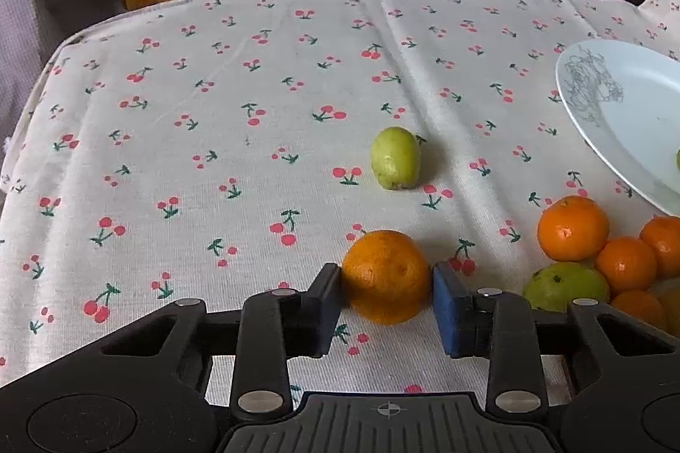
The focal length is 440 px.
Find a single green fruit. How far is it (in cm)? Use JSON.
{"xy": [394, 159], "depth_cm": 20.2}
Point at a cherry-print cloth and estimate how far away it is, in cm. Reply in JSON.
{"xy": [214, 115], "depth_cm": 23.1}
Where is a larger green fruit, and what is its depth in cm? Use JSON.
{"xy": [564, 285], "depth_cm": 15.9}
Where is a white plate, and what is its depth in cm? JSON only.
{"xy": [626, 115], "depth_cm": 27.6}
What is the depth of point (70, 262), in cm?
15.4
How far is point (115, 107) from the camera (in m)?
0.223
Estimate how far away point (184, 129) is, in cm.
22.1
